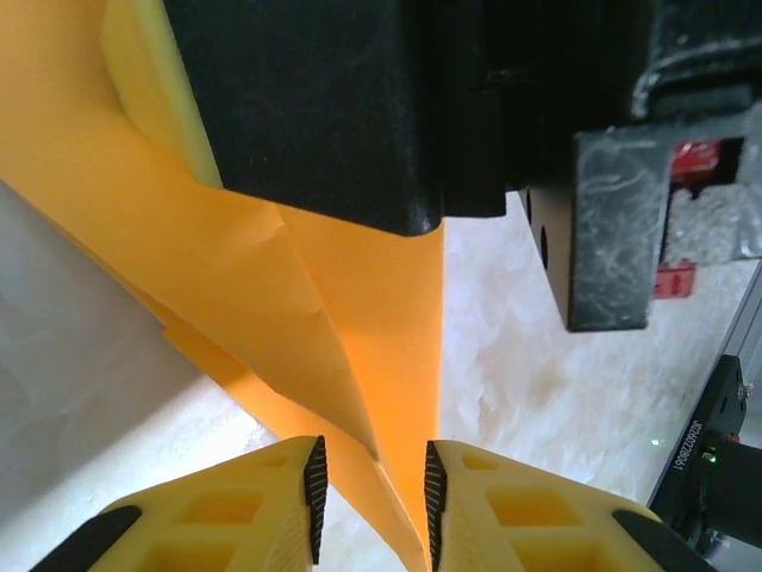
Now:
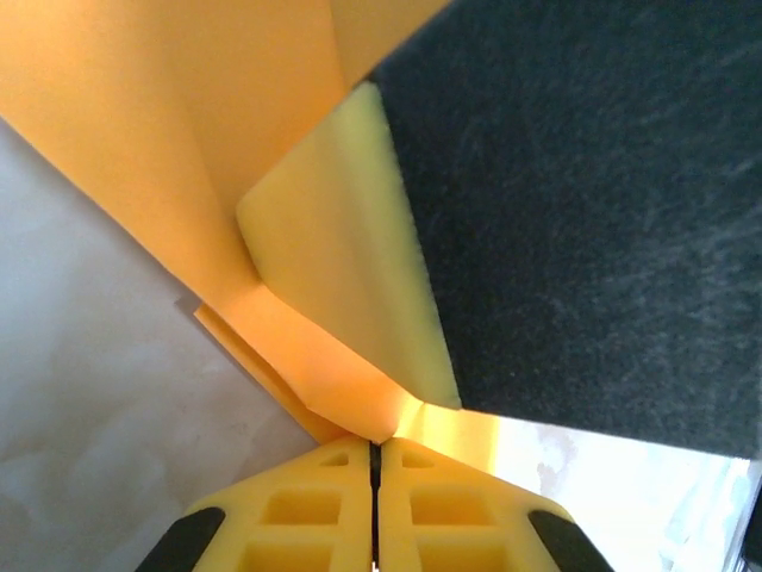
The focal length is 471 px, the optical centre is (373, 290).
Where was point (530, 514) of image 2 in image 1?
on the gripper
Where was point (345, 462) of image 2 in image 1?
on the gripper
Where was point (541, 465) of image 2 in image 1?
[479, 397]
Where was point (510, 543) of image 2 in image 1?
on the gripper
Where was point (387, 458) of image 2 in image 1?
on the gripper
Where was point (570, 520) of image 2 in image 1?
on the gripper
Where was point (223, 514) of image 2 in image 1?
on the gripper
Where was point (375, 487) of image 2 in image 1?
on the gripper
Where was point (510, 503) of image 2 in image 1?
on the gripper
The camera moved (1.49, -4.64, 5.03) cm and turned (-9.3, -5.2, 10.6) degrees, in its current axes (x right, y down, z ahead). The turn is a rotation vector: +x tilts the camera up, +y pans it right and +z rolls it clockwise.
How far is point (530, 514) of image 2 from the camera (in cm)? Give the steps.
Same point in image 1: it moves with the camera, so can't triangulate
Depth: about 6.3 cm
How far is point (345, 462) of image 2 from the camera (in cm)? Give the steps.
Same point in image 1: it moves with the camera, so can't triangulate
Depth: about 8.1 cm
